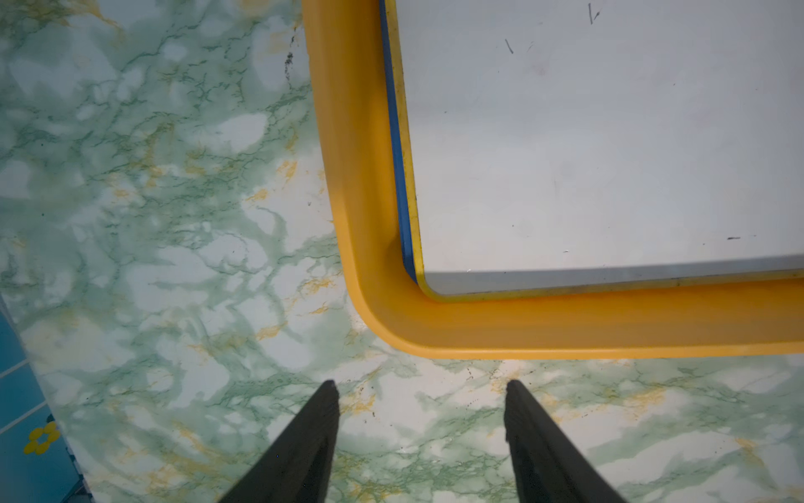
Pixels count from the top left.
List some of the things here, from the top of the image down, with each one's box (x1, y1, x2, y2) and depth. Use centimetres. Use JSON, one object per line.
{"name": "yellow plastic tray", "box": [303, 0, 804, 359], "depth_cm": 14.3}
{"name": "white board", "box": [397, 0, 804, 295], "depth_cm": 17.4}

